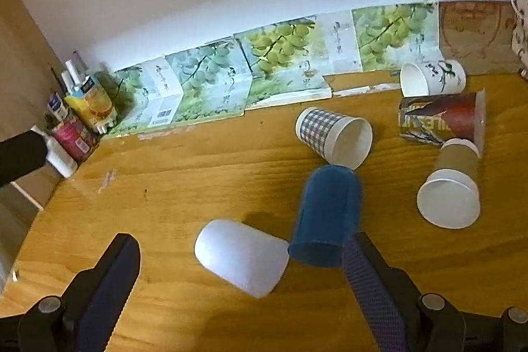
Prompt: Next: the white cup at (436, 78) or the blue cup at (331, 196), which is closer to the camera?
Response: the blue cup

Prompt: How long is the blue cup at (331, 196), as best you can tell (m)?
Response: 0.110 metres

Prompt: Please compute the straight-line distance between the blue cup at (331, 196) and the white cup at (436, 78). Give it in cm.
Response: 23.0 centimetres

